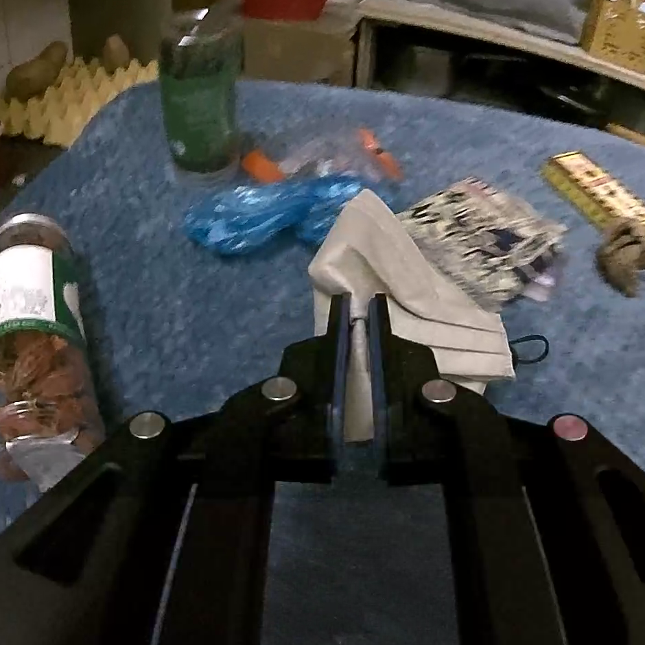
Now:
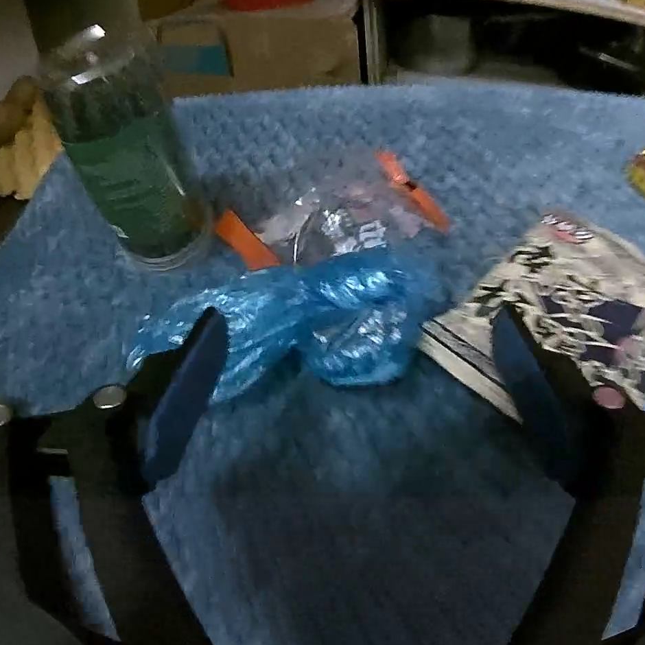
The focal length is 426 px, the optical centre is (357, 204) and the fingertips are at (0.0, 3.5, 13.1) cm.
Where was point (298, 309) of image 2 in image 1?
[301, 197]
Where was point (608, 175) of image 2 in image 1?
[526, 169]
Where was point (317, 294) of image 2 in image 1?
[313, 191]
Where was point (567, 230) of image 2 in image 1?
[480, 186]
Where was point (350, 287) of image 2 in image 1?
[333, 190]
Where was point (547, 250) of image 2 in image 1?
[463, 194]
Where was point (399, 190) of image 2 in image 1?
[370, 154]
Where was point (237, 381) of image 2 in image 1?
[257, 236]
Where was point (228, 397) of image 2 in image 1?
[249, 248]
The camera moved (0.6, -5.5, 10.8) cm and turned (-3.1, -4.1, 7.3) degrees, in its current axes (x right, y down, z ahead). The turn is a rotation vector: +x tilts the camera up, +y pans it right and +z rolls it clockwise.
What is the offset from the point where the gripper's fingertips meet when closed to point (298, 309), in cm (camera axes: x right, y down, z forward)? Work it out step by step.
Match in image 1: (301, 197)
Lens distortion: small
Corrected for the turn = (301, 197) rotated by (3.1, 4.1, -7.3) degrees = (330, 179)
Parallax in y = 179 - 309 = -130 px
Pixels from centre = 179 - 204 = -25 px
Depth = (focal length * move down - pixels from centre * move ahead) / parallax = (426 * (-5.5) - (-25) * 10.8) / (-130) = (-2343 - (-270)) / (-130) = -2073 / (-130) = 15.9 cm
Right of the camera: about -2.3 cm
Down from the camera: about 4.1 cm
Offset = (right, down, depth) - fingertips = (-2.3, 4.1, 15.9) - (0.0, 3.5, 13.1) = (-2.3, 0.6, 2.8) cm
Between the fingers? no
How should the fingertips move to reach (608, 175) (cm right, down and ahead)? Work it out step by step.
Match in image 1: (526, 169)
Lens distortion: large, but it has little effect on this depth
Corrected for the turn = (526, 169) rotated by (3.1, 4.1, -7.3) degrees = (556, 120)
Parallax in y = 120 - 175 = -55 px
Pixels from centre = 120 - 204 = -84 px
Depth = (focal length * move down - pixels from centre * move ahead) / parallax = (426 * (-5.5) - (-84) * 10.8) / (-55) = (-2343 - (-907.2)) / (-55) = -1435.8 / (-55) = 26.1 cm
Right of the camera: about 17.7 cm
Down from the camera: about -2.0 cm
Offset = (right, down, depth) - fingertips = (17.7, -2.0, 26.1) - (0.0, 3.5, 13.1) = (17.7, -5.5, 13.0) cm
Between the fingers? no
